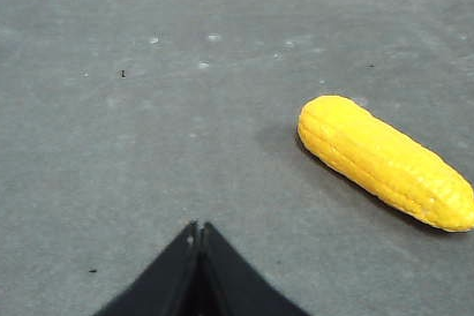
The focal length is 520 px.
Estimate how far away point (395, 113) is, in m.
0.42
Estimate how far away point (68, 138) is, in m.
0.40
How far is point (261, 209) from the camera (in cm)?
32.3
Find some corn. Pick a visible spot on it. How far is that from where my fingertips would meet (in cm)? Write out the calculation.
Where the fingertips would meet: pixel (198, 240), depth ≈ 13.3 cm
Corn: pixel (386, 163), depth ≈ 30.9 cm
Forward = object depth - fingertip depth = 30.9 - 13.3 = 17.6 cm
Right of the fingertips ≈ 11.1 cm
Down from the fingertips ≈ -1.0 cm
Total distance = sqrt(forward^2 + right^2 + down^2) = sqrt(17.6^2 + 11.1^2 + (-1.0)^2) = 20.8 cm
